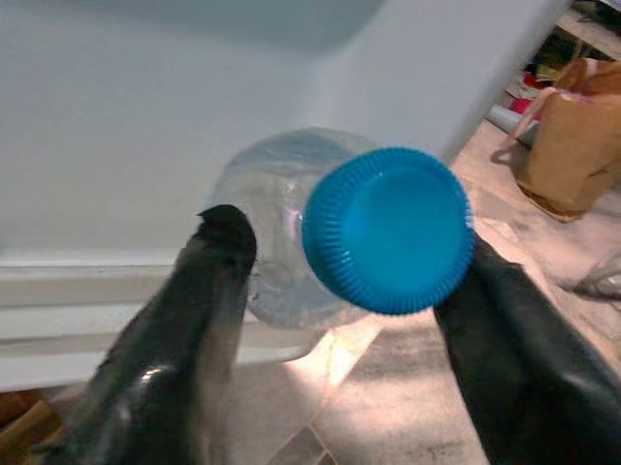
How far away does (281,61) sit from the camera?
165 millimetres

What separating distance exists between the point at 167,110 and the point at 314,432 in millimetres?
540

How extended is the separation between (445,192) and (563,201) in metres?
1.138

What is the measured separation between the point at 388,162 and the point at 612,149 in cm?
108.4

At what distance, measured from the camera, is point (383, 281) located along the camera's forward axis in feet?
0.217

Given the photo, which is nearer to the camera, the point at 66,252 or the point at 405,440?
the point at 66,252

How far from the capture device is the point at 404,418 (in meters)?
0.639

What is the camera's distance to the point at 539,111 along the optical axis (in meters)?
1.018

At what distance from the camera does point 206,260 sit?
7.4 cm

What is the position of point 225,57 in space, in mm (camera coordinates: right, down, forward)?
(-34, -71, 160)

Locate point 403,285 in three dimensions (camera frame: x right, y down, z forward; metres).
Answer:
(0.016, 0.010, 0.067)

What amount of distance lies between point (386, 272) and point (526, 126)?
120.8 cm

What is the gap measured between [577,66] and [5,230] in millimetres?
1220

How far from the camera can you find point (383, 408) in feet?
2.092

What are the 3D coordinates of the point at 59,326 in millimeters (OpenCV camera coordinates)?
(-139, 54, 218)

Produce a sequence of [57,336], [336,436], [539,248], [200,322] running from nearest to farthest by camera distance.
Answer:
[200,322]
[57,336]
[336,436]
[539,248]

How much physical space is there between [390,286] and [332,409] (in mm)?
605

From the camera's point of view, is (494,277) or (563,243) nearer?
(494,277)

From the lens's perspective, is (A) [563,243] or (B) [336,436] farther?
(A) [563,243]

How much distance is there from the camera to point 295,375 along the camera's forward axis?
62.2cm

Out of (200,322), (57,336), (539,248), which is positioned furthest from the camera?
(539,248)

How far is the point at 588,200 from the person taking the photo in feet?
3.340

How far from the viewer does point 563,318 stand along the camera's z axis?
0.063m
